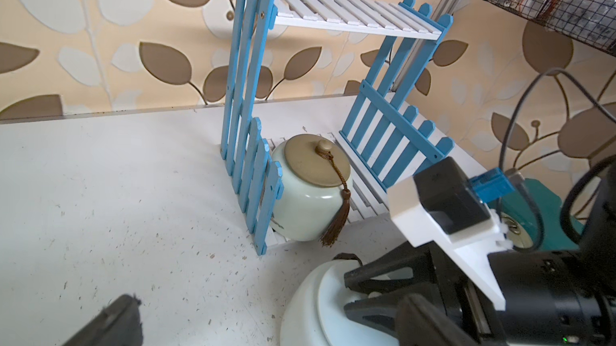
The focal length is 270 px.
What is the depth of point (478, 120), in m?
0.765
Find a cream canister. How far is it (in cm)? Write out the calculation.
Position in the image: (307, 203)
Endpoints: (310, 240), (311, 134)
Size in the image = √((311 - 310)² + (240 - 134)²) = 106 px
Actual size ≈ 14.5 cm
Distance = focal length · actual size / size in the image = 270 · 14.5 / 106 = 36.9 cm
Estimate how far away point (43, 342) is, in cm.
27.1
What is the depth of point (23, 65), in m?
0.434
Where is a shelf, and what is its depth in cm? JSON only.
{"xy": [353, 10], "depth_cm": 35.8}
